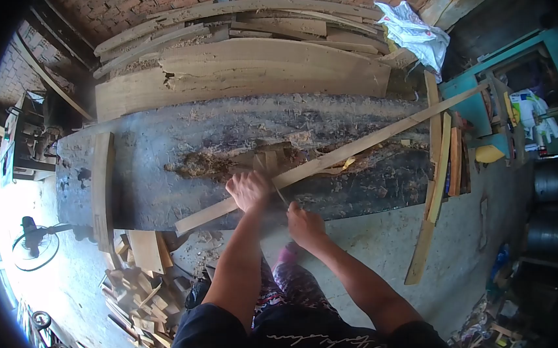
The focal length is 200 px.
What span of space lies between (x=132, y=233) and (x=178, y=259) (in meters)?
0.455

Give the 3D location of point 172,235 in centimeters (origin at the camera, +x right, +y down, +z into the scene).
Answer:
(-55.1, 31.5, 89.6)

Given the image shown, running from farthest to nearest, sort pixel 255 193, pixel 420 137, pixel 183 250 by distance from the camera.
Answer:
1. pixel 183 250
2. pixel 420 137
3. pixel 255 193

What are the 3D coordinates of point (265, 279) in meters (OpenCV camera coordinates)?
(-0.052, 0.384, 0.662)

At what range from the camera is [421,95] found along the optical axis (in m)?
1.279

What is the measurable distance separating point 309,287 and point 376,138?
1.985 feet

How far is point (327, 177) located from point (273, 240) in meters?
0.951

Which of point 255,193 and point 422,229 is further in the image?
point 422,229

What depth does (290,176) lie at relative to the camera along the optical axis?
55.0 cm

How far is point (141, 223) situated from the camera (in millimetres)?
519

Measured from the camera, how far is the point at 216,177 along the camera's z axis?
55.3 centimetres

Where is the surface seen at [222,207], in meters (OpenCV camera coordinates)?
(-0.156, 0.092, 0.538)

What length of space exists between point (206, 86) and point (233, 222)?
69.1 cm

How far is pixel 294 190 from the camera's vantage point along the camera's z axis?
0.560m

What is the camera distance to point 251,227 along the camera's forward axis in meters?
0.394

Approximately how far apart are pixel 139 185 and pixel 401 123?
889mm

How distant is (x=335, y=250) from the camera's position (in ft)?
1.207

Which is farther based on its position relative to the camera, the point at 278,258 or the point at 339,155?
the point at 278,258

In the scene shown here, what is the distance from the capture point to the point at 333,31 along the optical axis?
3.683 ft

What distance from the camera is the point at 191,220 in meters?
0.524

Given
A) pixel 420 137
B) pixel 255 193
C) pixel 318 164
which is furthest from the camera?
pixel 420 137

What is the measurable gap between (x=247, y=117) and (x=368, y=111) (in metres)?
0.389

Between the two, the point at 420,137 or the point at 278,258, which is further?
the point at 278,258
